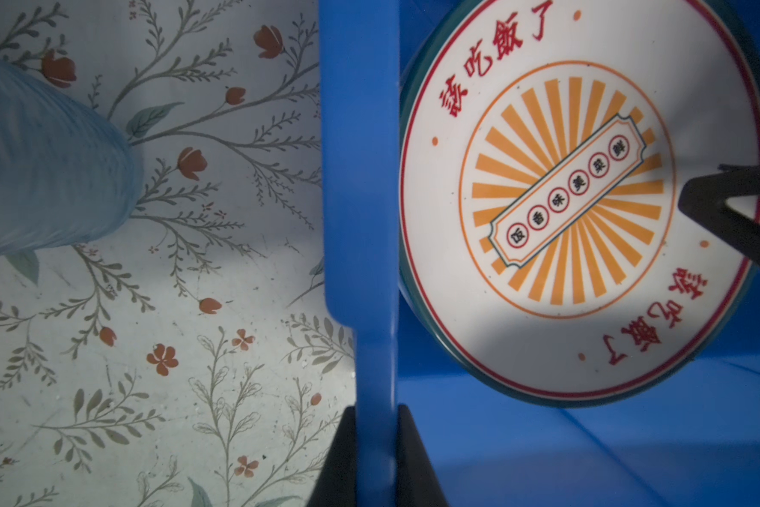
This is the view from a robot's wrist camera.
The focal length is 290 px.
**Question:** How far off are the gripper fingertips from the blue tumbler seen at column 38, row 169, in centimetres? Return JSON.
**Answer:** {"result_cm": 14.4}

